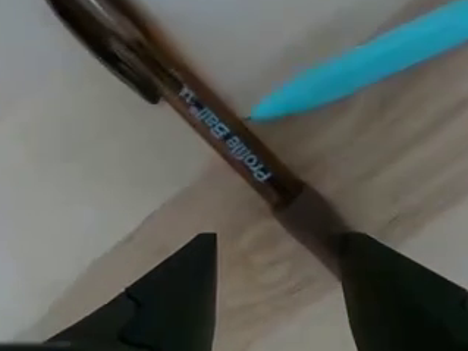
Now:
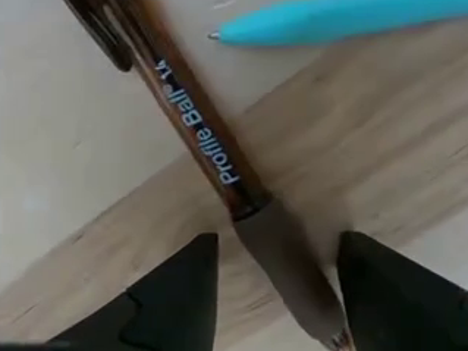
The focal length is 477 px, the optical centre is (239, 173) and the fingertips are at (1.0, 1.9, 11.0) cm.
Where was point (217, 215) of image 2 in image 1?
[256, 207]
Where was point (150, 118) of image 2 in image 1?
[181, 135]
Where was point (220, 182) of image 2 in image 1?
[255, 180]
